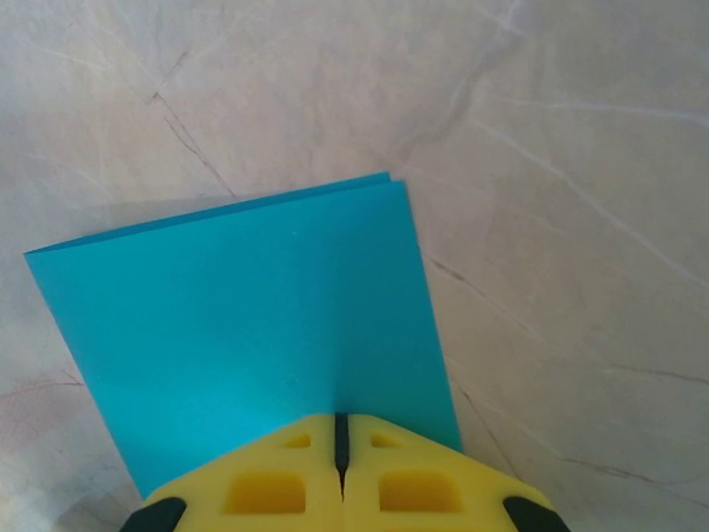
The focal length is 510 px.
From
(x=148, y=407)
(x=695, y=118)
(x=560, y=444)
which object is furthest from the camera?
(x=148, y=407)

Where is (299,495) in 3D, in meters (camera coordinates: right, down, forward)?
(-0.008, 0.032, 0.070)

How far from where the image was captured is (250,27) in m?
0.07

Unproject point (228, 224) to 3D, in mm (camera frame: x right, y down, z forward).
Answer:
(-22, -7, 86)

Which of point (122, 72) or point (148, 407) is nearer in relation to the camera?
point (122, 72)

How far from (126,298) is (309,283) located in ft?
0.15

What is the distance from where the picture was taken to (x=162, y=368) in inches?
4.32

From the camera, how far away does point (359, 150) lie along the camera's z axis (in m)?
0.07

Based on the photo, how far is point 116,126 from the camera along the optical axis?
0.313 ft

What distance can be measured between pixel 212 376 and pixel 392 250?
0.05 metres

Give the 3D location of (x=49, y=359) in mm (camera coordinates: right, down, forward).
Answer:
(-89, 27, 143)

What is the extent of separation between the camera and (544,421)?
0.07m

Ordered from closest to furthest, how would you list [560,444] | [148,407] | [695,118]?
[695,118]
[560,444]
[148,407]

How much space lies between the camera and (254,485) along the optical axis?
7.0cm

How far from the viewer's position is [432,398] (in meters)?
0.08

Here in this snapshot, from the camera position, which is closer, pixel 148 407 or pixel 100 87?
pixel 100 87

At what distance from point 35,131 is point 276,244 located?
69 mm

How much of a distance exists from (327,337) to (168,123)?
48 millimetres

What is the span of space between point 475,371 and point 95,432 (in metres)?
0.12

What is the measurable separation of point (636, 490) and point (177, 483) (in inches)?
2.49

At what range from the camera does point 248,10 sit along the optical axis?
74 mm

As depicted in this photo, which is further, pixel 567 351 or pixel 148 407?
pixel 148 407

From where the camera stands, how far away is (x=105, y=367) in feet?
0.39
